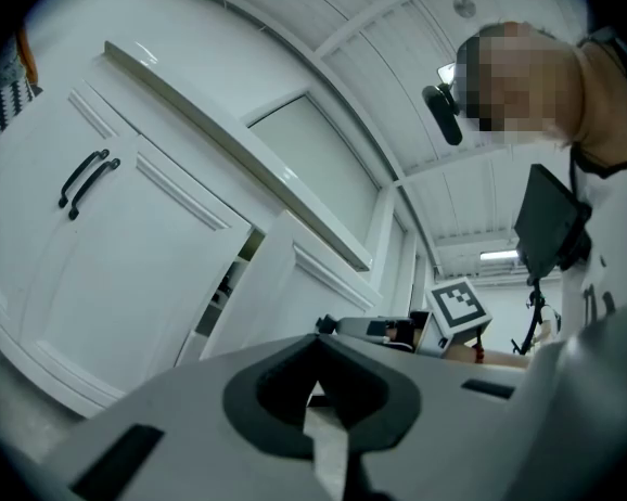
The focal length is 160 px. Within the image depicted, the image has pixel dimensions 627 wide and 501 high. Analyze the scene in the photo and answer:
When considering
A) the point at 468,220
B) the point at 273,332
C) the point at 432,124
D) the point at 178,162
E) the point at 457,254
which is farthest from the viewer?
the point at 457,254

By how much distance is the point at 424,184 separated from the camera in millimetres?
2096

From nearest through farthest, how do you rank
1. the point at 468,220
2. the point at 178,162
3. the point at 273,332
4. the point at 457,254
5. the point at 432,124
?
the point at 273,332 → the point at 178,162 → the point at 432,124 → the point at 468,220 → the point at 457,254

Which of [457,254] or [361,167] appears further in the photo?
[457,254]

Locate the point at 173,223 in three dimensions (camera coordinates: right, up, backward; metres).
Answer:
(-0.233, 0.045, -0.223)

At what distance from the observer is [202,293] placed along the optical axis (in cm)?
24.5

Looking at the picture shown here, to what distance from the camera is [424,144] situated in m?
1.653

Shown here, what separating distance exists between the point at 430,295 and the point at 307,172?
4.535 ft

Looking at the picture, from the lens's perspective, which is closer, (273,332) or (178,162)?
(273,332)

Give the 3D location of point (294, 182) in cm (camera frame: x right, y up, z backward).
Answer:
(-4.2, 15.0, -34.6)

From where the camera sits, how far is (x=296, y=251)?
0.205 meters

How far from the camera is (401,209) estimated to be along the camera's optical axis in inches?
92.71

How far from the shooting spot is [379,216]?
1888 millimetres

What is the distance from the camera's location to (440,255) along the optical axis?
3.040 m

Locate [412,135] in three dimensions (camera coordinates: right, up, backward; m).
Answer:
(1.239, 1.473, -1.622)

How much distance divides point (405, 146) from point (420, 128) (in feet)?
1.047

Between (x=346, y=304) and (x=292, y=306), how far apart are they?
0.123m

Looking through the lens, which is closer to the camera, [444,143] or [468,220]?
[444,143]

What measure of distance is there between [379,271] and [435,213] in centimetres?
188.0

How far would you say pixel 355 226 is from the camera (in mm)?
1699

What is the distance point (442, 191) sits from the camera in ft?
6.681

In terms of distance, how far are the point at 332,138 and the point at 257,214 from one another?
1.801 meters

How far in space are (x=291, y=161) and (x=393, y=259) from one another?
74.12 inches
